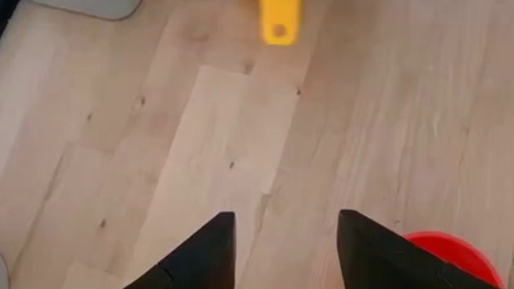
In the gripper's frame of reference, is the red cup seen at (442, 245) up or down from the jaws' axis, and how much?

For the arm to point straight at the red cup seen at (442, 245), its up/down shift in the tool frame is 105 mm down.

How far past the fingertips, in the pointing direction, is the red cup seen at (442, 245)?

Counting only the direction the gripper points, the red cup seen at (442, 245) is ahead of the jaw tips by 158 mm.

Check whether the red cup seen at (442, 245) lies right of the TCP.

Yes

